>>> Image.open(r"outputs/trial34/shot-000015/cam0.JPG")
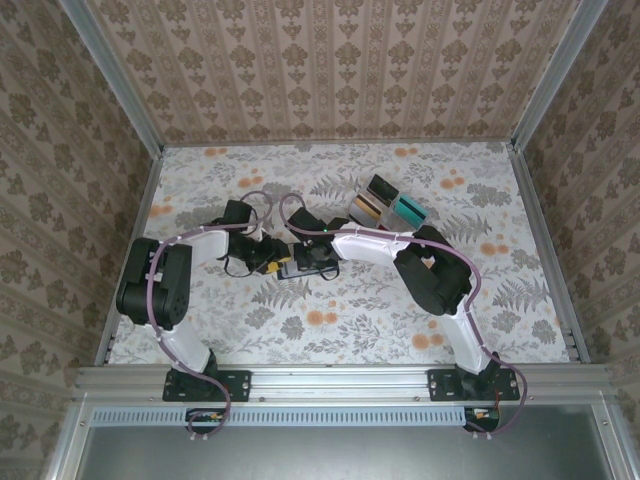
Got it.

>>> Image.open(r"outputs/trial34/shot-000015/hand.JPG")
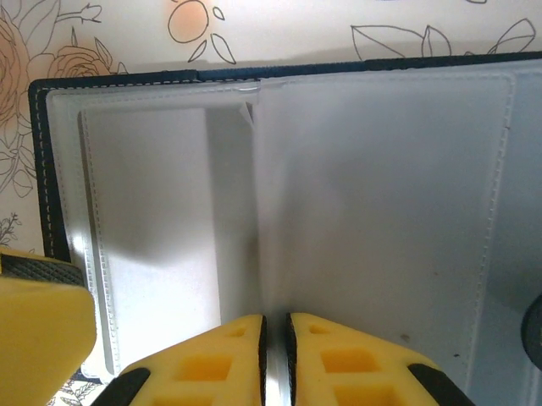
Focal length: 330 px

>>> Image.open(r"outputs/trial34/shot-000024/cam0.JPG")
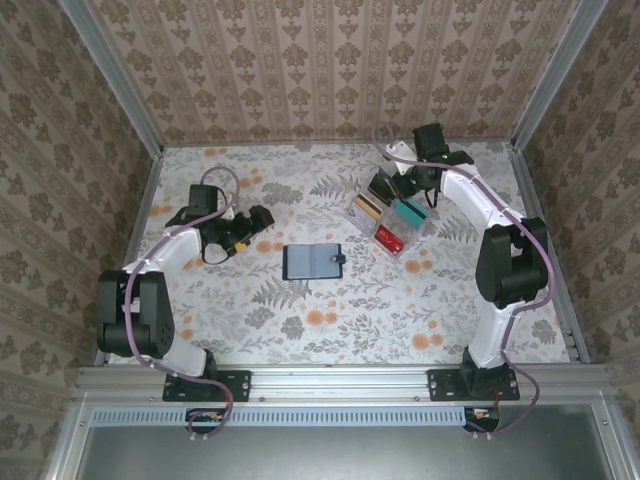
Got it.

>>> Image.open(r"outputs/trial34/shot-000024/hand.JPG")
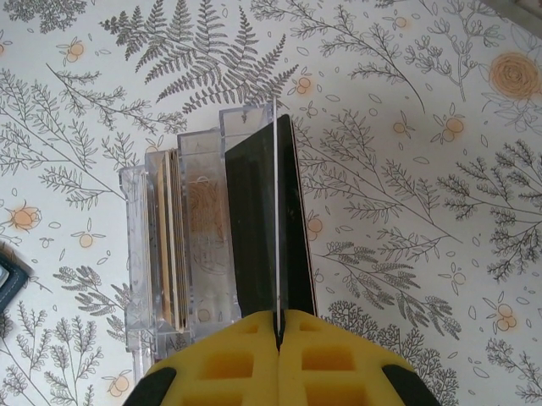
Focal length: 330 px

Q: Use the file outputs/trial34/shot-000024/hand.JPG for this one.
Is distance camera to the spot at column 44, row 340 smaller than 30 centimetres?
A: yes
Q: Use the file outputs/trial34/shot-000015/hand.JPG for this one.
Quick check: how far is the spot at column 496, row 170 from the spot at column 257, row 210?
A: 5.6 centimetres or so.
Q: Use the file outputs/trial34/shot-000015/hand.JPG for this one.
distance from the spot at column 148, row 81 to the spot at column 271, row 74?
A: Estimated: 3.4 centimetres.
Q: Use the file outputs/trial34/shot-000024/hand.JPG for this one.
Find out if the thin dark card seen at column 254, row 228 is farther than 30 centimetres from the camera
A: no
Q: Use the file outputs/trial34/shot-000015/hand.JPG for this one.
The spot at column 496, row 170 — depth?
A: The camera is 7.4 centimetres from the spot at column 496, row 170.
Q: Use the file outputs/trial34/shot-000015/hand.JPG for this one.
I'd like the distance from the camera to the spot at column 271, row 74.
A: Maybe 8.2 centimetres.
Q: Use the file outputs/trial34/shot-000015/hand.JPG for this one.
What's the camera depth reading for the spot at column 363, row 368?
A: Close to 7.0 centimetres.
